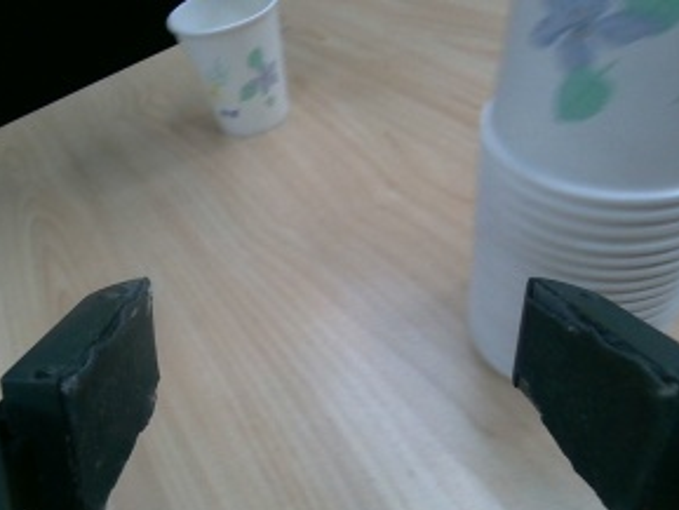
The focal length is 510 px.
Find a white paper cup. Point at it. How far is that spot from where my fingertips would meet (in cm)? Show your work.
Where the fingertips would meet: pixel (335, 311), depth ~ 11.2 cm
White paper cup: pixel (224, 29), depth ~ 30.1 cm
Ahead = object depth - fingertip depth = 30.1 - 11.2 = 18.9 cm
Right of the fingertips ~ -5.1 cm
Down from the fingertips ~ -15.6 cm
Straight-line distance = sqrt(ahead**2 + right**2 + down**2) = sqrt(18.9**2 + (-5.1)**2 + (-15.6)**2) = 25.0 cm
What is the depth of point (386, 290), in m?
0.249
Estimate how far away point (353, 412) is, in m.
0.211
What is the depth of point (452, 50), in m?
0.385
